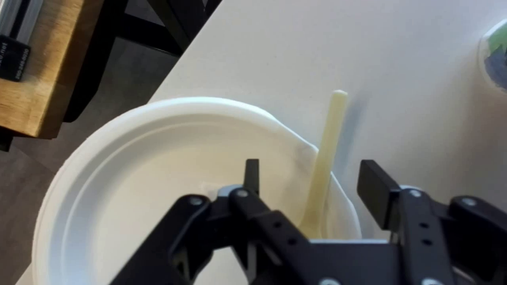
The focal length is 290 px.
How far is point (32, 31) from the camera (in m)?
0.29
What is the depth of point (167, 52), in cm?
101.9
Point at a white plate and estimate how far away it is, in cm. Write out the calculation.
Position in the image: (169, 151)
Edge pixels: (37, 222), (302, 139)
Apparent size = √((302 − 37)² + (222 − 139)²) = 278 px
True size ≈ 19.0 cm
Distance from the camera = focal length × true size / apparent size = 290 × 19.0 / 278 = 19.8 cm
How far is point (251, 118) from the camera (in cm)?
19.7
